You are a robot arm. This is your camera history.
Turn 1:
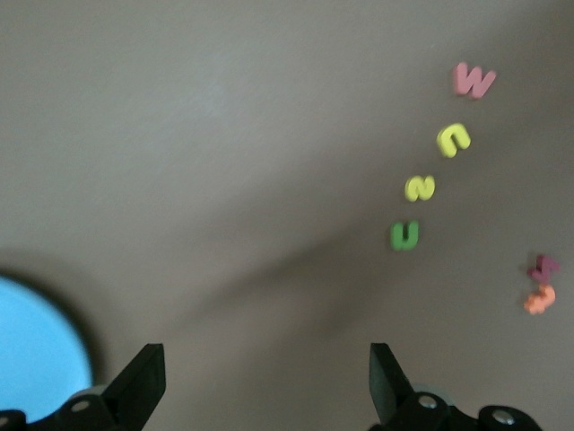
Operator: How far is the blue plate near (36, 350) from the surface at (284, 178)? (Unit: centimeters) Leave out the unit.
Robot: 26.2
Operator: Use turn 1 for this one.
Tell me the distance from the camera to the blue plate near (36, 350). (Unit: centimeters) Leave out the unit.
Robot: 29.8
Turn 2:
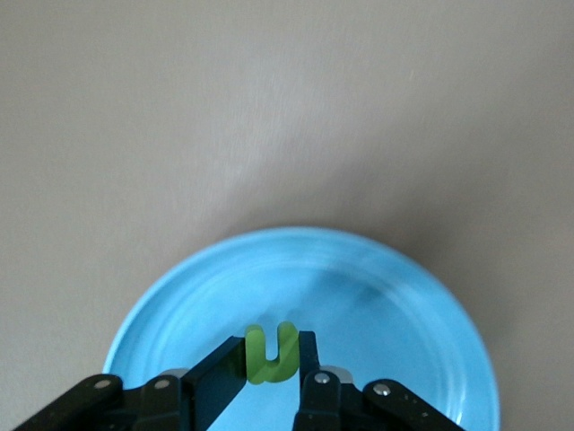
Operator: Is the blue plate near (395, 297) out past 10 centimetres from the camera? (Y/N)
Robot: Y
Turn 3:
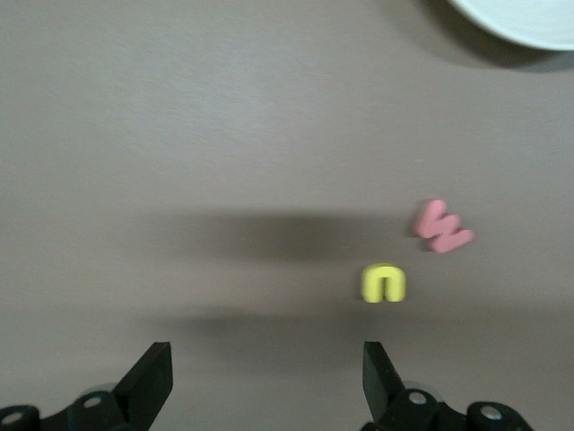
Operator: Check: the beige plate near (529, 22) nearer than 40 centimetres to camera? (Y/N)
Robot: Y
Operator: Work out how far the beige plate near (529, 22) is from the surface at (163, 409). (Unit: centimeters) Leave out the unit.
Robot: 32.1
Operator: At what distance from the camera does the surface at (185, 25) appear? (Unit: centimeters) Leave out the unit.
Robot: 19.4
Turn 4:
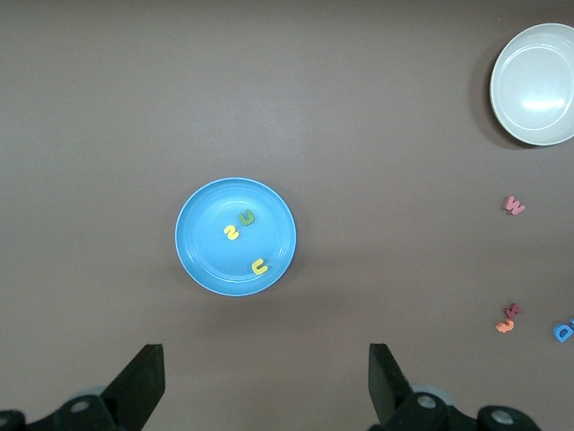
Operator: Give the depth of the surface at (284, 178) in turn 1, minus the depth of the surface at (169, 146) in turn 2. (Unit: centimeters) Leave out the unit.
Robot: 11.7
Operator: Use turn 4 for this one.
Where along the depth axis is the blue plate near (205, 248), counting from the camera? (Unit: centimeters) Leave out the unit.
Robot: 58.6
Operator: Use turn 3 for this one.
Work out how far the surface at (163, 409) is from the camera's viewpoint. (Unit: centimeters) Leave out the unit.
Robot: 23.2
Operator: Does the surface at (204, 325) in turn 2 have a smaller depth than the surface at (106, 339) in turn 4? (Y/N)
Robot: Y
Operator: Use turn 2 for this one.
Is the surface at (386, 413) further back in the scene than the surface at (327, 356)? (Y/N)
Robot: N
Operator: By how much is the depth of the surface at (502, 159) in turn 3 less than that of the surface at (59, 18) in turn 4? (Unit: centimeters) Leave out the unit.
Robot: 31.8
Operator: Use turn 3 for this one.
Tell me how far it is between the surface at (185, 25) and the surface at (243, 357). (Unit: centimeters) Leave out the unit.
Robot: 20.6
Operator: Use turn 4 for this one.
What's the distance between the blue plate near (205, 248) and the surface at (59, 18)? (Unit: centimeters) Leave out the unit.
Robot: 42.5
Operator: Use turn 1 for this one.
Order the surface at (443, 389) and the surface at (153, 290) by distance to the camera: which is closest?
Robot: surface at (153, 290)
